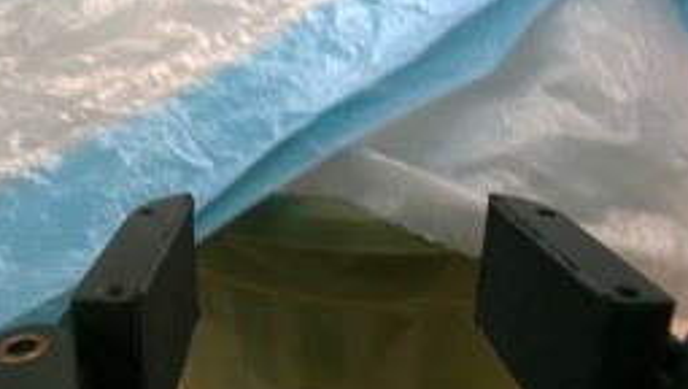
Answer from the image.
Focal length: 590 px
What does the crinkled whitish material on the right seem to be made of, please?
Thin plastic film

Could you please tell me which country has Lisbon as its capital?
Lisbon is the capital of Portugal.

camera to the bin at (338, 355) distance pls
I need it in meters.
0.16

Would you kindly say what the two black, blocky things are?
They appear to be the fingers of the gripper.

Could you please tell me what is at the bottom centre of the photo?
It is a greenish-yellow, curved object with a ribbed surface that looks like a container.

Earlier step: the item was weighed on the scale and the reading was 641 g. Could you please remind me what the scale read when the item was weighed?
The scale read 641 g.

